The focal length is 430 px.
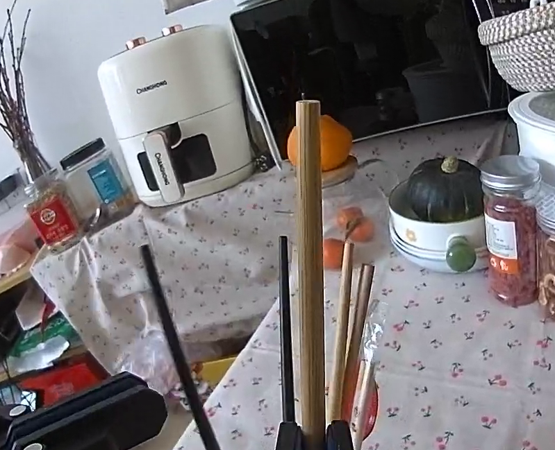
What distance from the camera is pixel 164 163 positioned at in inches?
25.34

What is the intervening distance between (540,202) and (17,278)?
93.0 centimetres

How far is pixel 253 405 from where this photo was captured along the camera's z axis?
39.2 cm

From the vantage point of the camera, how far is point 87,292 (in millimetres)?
775

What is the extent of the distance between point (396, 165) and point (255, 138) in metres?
0.245

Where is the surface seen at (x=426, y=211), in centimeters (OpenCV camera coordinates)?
(16.9, -2.0, 47.0)

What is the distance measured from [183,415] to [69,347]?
0.969ft

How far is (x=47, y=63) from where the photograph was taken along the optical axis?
33.54 inches

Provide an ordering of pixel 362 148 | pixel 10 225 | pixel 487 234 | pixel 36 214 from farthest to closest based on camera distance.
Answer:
pixel 10 225, pixel 36 214, pixel 362 148, pixel 487 234

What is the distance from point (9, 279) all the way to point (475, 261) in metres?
0.890

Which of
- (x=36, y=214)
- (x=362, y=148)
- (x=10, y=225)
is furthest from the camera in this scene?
(x=10, y=225)

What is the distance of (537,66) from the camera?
0.407 metres

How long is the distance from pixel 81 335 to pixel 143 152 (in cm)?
41.3

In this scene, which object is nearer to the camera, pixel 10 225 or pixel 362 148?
pixel 362 148

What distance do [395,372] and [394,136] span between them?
417mm

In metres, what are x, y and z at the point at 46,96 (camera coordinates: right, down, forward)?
(-0.542, -0.335, 0.884)

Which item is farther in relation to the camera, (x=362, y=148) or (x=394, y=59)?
(x=362, y=148)

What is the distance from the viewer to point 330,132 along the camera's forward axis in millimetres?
506

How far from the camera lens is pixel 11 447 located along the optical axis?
10.4cm

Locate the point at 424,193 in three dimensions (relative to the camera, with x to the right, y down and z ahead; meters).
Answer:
(0.166, -0.041, 0.472)

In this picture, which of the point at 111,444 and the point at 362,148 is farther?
the point at 362,148

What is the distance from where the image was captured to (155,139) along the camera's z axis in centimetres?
63.1

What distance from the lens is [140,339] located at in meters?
0.812
